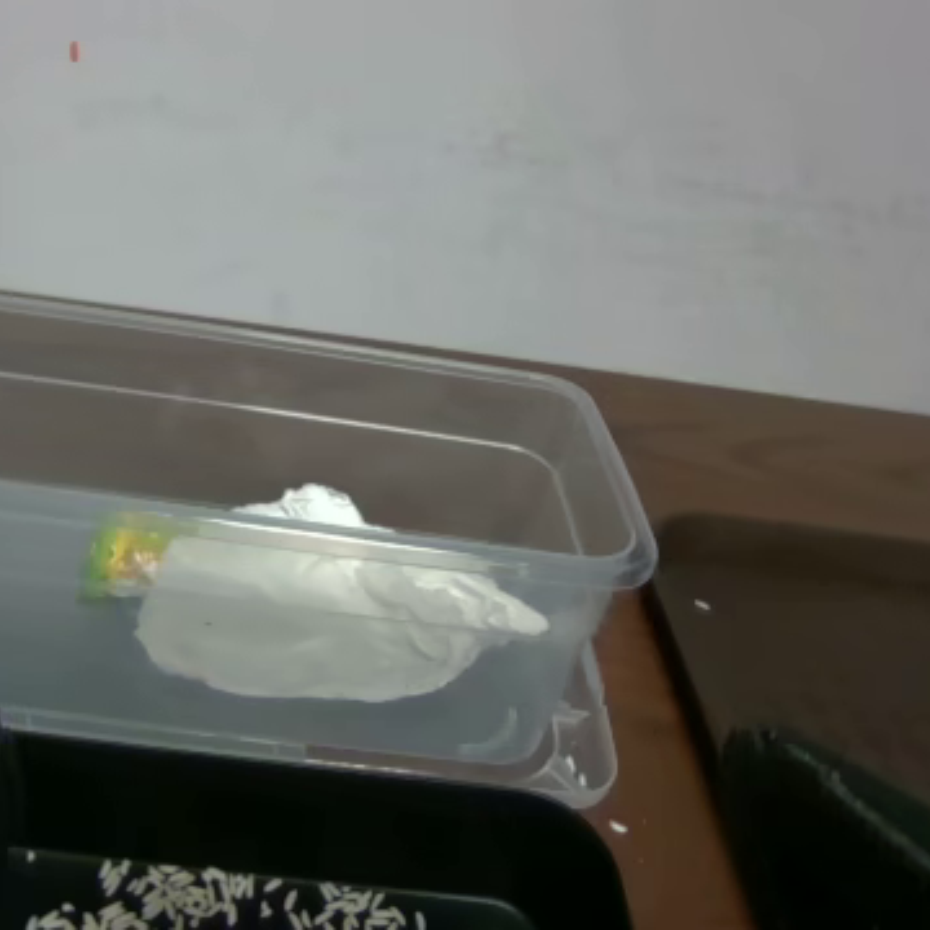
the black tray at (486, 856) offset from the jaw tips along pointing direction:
0.10 meters
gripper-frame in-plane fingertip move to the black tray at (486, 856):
0.03 meters to the right, then 0.14 meters down
